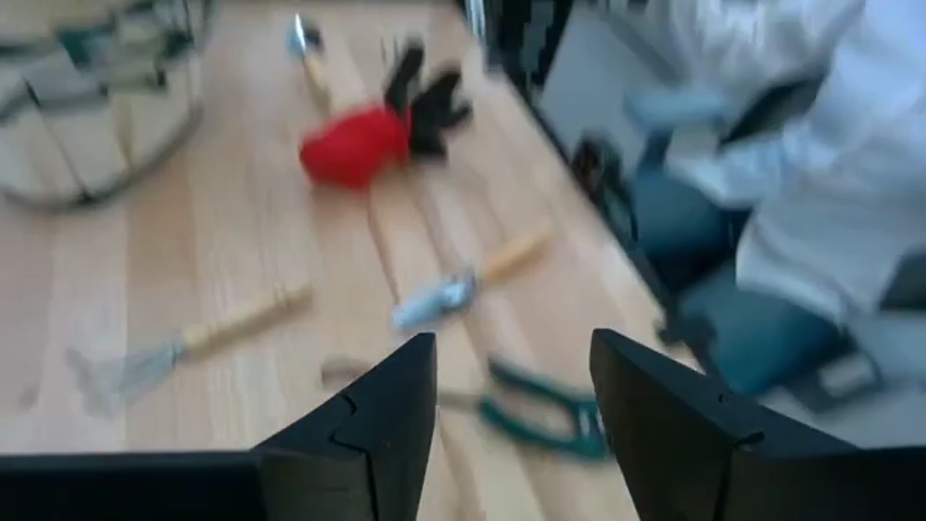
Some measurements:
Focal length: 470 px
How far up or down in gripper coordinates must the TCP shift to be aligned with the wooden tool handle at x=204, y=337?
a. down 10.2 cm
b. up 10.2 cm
a. down 10.2 cm
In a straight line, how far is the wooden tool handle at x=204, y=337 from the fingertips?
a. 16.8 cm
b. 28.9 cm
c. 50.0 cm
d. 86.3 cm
b. 28.9 cm
